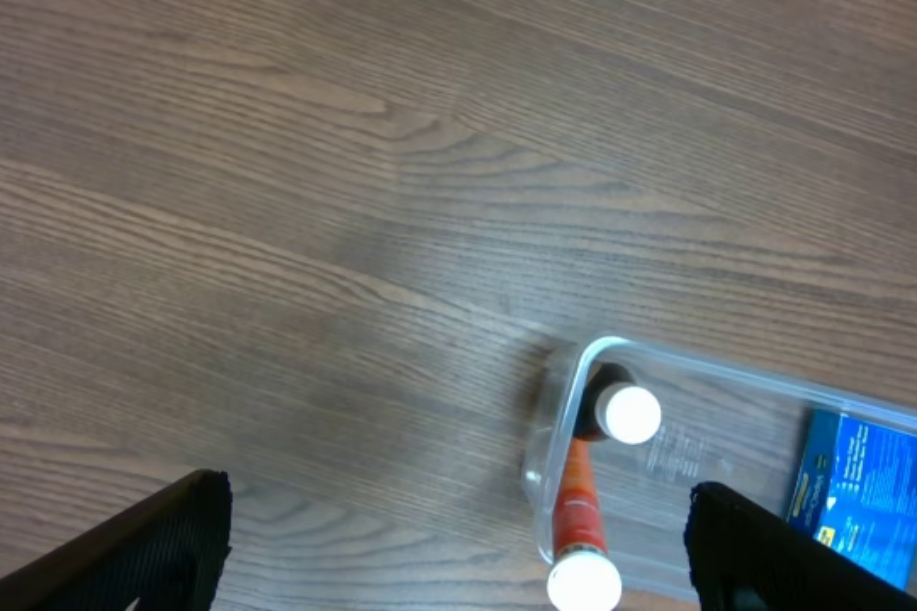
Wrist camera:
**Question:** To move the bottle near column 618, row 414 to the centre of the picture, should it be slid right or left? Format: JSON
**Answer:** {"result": "left"}

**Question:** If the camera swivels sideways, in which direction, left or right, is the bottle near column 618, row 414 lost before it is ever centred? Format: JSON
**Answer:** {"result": "left"}

